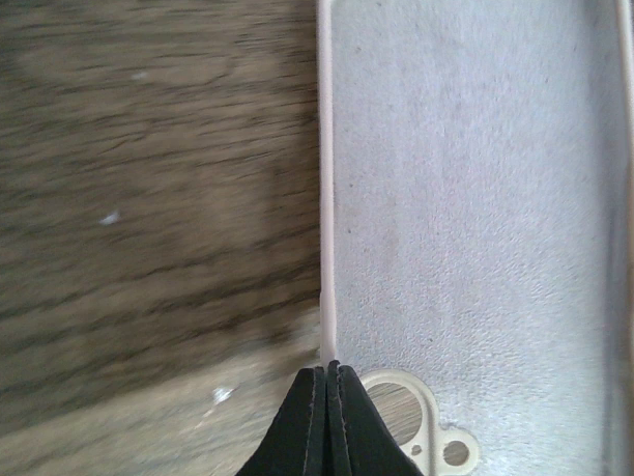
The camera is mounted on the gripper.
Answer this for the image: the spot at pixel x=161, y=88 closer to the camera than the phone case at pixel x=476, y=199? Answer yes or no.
yes
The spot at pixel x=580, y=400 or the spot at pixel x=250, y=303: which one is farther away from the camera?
spot at pixel x=580, y=400
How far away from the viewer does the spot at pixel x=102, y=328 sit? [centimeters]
10.4
